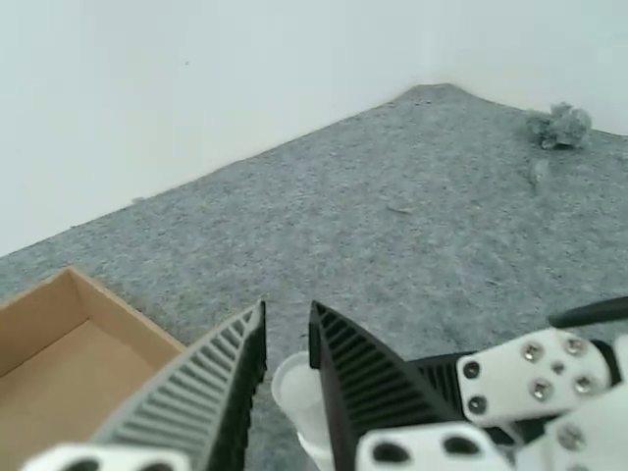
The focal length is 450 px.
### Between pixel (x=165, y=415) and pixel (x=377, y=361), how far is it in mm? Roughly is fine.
45

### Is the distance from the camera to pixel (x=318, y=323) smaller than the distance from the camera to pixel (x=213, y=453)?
No.

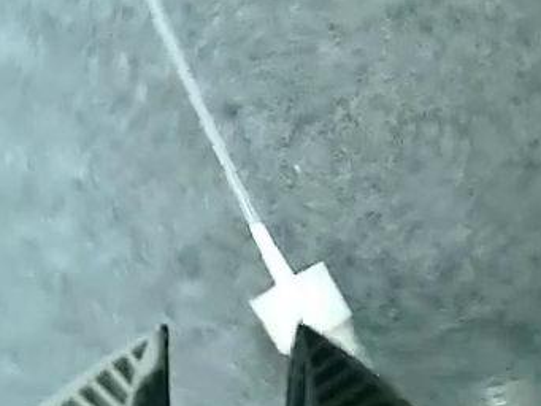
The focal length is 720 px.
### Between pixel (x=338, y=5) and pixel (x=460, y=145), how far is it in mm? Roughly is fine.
48

